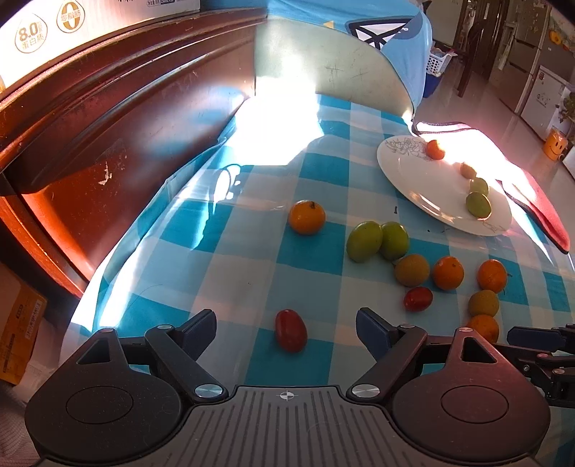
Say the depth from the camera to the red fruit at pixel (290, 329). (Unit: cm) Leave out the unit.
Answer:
17.2
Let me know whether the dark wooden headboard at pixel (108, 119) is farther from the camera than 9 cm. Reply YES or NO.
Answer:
YES
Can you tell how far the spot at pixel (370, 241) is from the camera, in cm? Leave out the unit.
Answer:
20.9
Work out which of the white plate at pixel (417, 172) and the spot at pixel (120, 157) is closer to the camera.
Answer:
spot at pixel (120, 157)
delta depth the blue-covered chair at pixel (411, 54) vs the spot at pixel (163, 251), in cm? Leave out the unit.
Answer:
11.1
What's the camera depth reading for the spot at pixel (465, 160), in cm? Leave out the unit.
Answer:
34.3
